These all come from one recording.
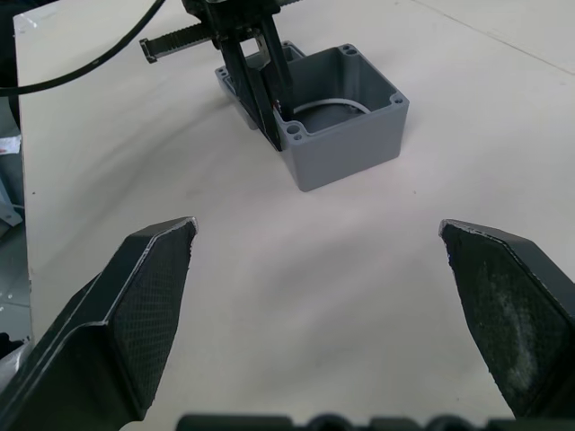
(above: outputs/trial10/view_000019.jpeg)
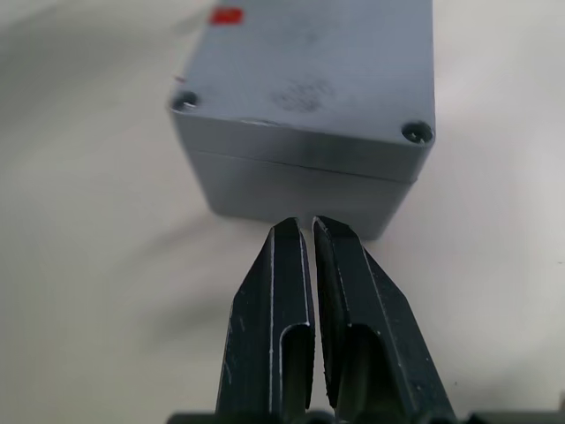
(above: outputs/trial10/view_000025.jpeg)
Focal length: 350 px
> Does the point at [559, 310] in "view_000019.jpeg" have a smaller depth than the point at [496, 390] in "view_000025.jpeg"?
yes
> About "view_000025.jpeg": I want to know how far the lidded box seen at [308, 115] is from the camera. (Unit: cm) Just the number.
9.3
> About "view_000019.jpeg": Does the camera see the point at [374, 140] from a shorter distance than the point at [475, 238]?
no
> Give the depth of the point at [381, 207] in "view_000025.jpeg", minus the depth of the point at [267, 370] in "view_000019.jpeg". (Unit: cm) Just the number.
-4.6
